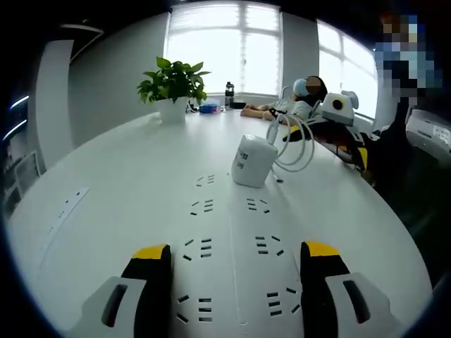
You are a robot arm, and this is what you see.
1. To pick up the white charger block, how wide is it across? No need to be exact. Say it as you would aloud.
four centimetres
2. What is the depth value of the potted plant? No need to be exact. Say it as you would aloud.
fifty-four centimetres
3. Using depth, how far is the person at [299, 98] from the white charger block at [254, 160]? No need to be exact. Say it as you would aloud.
eighty-nine centimetres
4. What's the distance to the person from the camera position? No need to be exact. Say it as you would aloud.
seventy-eight centimetres
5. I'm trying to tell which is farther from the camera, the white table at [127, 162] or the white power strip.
the white table
